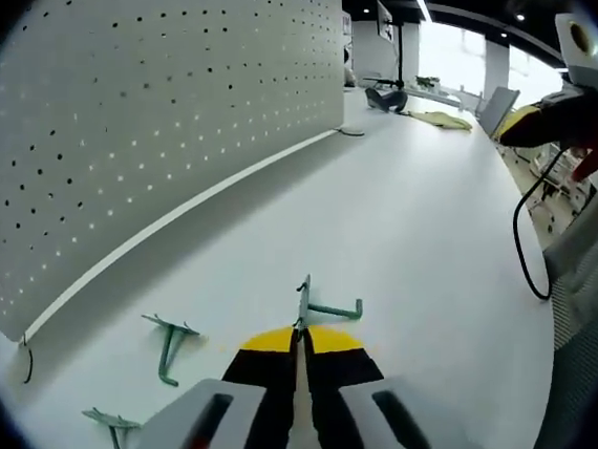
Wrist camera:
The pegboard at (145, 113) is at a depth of 0.156 meters.
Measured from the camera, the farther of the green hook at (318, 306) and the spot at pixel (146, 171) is the spot at pixel (146, 171).
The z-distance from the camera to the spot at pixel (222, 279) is 0.164 meters.
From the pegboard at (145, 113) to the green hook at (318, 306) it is 0.228 meters.
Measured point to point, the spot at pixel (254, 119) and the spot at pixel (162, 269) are 0.219 meters apart.
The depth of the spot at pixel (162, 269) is 0.172 meters.
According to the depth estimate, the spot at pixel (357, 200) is 0.241 meters from the camera.
